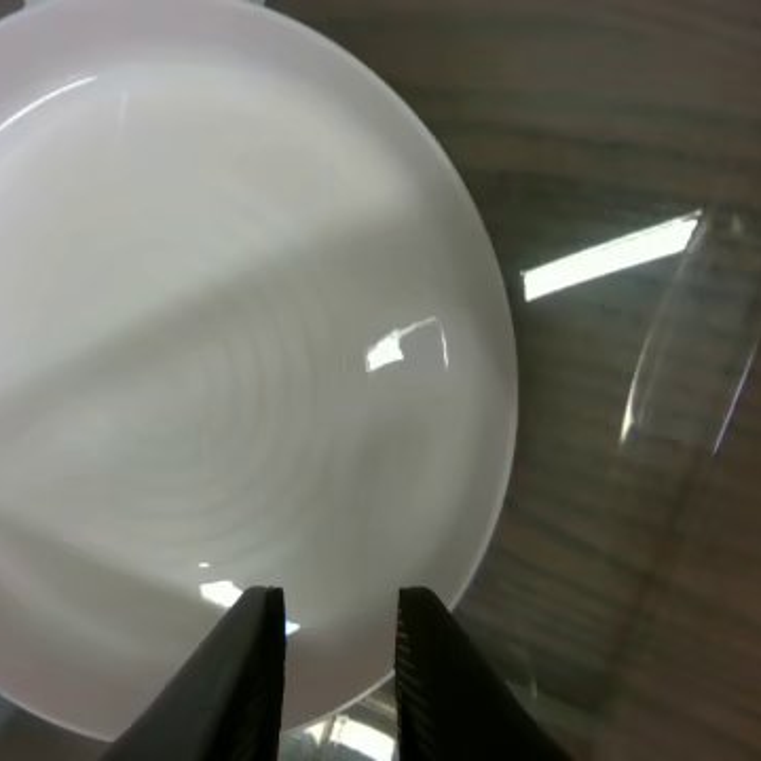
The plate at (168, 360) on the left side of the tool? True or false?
True

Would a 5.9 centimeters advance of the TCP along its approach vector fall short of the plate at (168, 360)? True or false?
True

